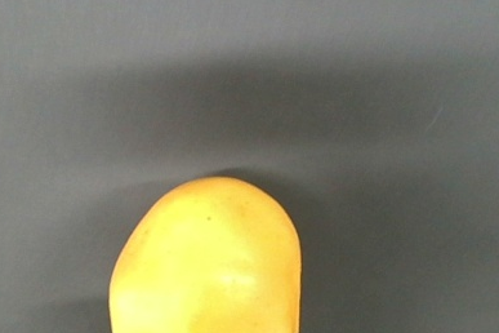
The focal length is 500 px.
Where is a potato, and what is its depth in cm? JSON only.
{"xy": [205, 287], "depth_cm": 13.4}
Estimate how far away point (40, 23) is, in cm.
14.9
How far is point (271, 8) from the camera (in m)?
0.152
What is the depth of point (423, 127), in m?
0.170
